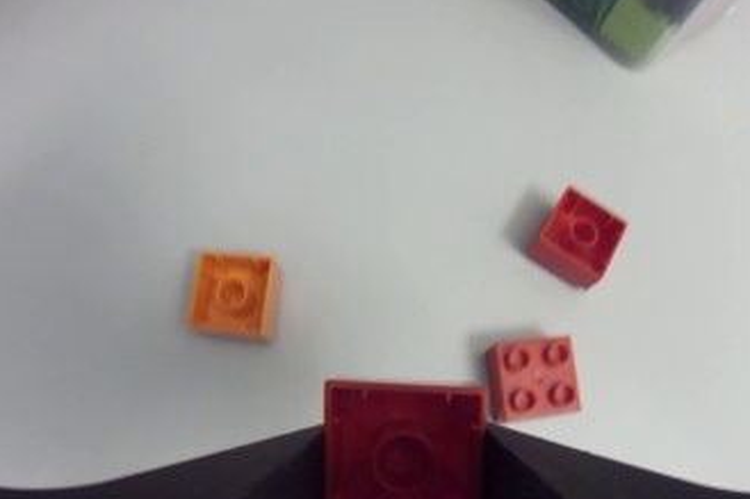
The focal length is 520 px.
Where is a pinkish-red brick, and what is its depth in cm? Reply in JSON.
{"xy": [534, 374], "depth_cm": 19.6}
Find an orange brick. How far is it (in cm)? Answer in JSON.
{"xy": [233, 295], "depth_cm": 20.2}
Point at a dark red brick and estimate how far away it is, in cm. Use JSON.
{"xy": [402, 459], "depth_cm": 10.0}
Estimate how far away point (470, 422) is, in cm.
10.0
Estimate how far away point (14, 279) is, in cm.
21.0
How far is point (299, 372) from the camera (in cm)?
20.9
